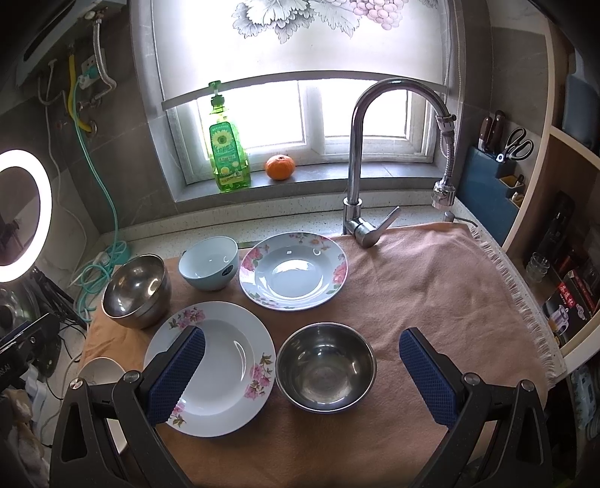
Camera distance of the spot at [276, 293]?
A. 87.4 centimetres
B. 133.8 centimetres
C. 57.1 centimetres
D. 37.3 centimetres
D
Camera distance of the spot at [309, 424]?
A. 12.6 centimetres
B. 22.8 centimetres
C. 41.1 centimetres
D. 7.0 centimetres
B
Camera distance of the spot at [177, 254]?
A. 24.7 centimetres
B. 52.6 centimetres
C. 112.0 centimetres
B
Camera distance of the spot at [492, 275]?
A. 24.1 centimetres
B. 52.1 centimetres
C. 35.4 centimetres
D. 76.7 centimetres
C
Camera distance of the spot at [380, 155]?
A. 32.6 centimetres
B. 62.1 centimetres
B
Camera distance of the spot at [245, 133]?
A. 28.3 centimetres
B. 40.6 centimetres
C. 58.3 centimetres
C
